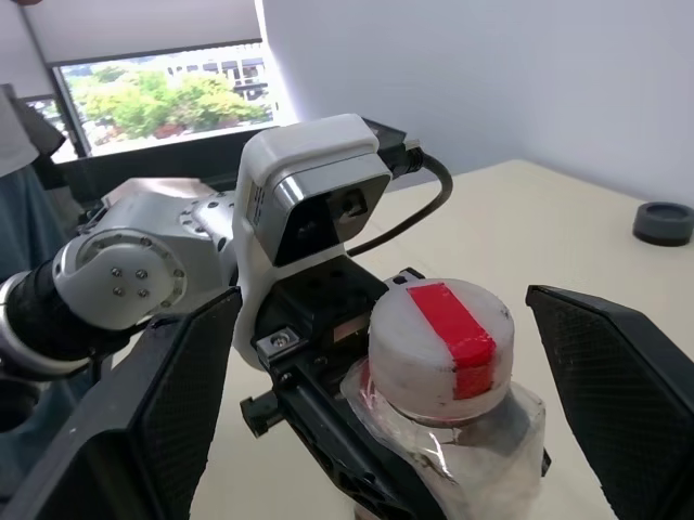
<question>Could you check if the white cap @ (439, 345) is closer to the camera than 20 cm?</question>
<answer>Yep.</answer>
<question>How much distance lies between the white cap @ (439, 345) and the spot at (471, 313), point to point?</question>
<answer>~1.2 cm.</answer>
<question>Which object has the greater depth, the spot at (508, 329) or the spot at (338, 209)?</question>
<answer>The spot at (338, 209).</answer>
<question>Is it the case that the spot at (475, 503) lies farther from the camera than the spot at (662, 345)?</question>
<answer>Yep.</answer>
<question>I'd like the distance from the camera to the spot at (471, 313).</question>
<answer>~9.8 cm.</answer>
